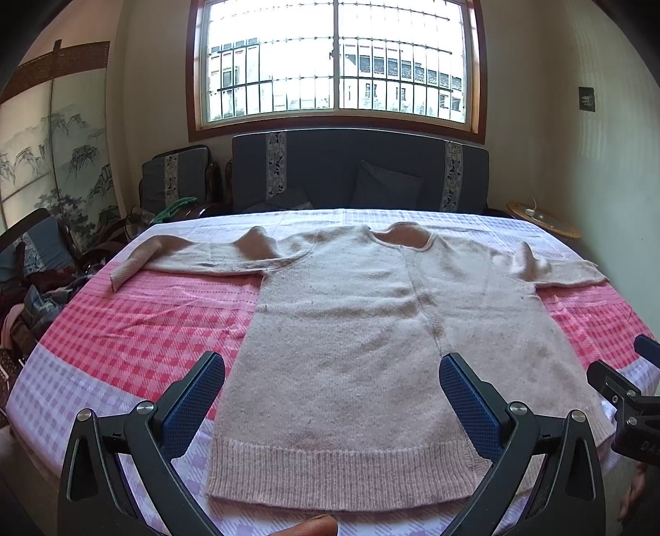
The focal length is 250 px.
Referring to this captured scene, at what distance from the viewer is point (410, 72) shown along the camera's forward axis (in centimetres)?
131.8

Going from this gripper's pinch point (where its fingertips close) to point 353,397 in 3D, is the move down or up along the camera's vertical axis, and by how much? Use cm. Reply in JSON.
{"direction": "down", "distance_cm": 7.8}

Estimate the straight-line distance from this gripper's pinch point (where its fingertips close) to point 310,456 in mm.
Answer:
120

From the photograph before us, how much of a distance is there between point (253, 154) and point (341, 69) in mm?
905

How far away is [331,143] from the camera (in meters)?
1.26

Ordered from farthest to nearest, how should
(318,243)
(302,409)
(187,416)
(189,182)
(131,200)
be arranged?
(131,200), (189,182), (318,243), (302,409), (187,416)

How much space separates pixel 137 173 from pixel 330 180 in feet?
5.08

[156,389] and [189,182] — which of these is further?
[189,182]

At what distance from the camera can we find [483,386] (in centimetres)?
7.6

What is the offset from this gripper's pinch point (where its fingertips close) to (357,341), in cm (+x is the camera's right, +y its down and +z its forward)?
(3.1, 3.7, 15.1)

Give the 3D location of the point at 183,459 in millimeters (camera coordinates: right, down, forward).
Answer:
(-132, 163, 154)

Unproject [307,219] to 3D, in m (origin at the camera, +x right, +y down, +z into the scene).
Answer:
(-0.057, -0.145, 0.614)

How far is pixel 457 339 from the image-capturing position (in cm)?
27.2

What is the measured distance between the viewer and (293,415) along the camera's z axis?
20.5 cm

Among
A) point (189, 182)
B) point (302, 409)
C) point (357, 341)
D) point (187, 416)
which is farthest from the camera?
point (189, 182)

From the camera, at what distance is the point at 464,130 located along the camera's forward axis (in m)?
1.32

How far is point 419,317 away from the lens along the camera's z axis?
1.010 ft

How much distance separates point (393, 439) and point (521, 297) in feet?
1.07

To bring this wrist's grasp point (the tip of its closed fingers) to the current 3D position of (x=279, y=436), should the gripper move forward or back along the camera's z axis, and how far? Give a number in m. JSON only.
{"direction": "forward", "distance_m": 0.055}

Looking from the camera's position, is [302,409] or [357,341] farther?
[357,341]

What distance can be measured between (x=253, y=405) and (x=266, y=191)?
4.467ft

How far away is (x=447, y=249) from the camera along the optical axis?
46.6 cm

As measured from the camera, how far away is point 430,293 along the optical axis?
0.35 meters

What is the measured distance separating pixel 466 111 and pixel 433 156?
653mm

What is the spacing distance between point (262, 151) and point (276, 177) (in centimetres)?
18.4

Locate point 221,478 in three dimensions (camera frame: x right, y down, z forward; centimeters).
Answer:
(-9.0, 16.5, 14.5)
